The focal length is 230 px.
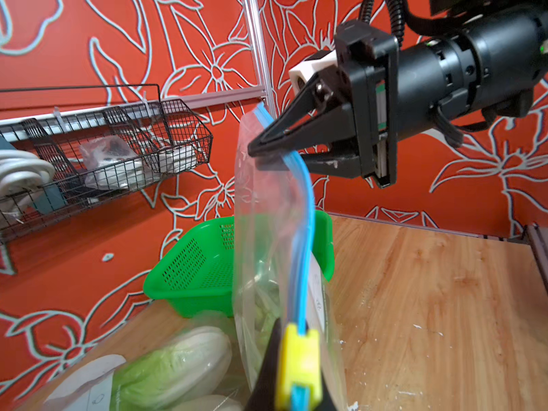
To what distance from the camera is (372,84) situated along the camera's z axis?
0.405ft

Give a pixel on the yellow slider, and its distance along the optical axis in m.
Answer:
(299, 359), 0.070 m

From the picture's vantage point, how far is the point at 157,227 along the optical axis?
599 mm

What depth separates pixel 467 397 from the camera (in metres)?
0.278

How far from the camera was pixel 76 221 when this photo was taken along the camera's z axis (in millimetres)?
479

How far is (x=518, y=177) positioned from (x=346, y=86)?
2.090ft

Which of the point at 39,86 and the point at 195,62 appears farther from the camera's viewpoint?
the point at 195,62

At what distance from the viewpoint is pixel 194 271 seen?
1.953ft

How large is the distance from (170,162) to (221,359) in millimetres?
323

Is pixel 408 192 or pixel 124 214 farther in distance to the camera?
pixel 408 192

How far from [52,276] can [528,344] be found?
791 millimetres

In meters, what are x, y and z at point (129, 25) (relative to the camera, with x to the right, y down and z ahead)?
(-0.296, -0.348, 0.494)

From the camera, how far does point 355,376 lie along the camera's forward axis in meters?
0.331

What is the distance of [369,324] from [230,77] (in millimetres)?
705

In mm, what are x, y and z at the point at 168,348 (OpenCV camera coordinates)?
(-141, 181, 331)

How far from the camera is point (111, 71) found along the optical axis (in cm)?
48.2

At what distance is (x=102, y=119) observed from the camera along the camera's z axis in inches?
18.11

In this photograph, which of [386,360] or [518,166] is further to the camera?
[518,166]
